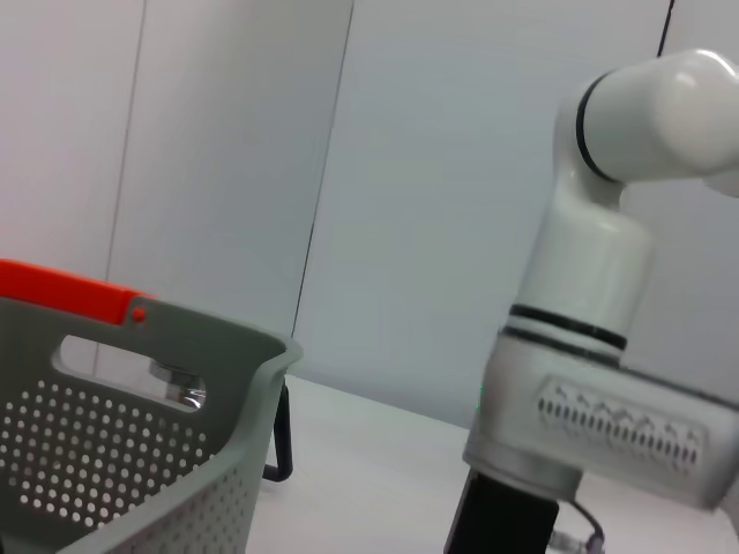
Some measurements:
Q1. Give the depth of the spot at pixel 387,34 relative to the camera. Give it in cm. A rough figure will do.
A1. ~93 cm

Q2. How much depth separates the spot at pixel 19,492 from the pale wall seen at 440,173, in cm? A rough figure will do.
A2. ~46 cm

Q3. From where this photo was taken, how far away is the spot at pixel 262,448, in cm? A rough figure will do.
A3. ~37 cm

